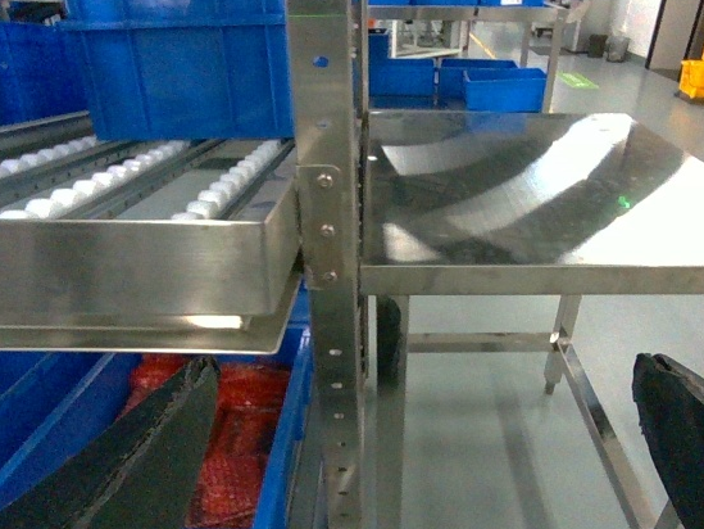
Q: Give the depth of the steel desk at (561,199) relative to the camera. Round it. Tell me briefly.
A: Approximately 0.68 m.
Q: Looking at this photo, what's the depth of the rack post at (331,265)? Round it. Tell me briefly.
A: 0.49 m.
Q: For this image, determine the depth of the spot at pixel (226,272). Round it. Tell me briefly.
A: It's about 0.34 m away.
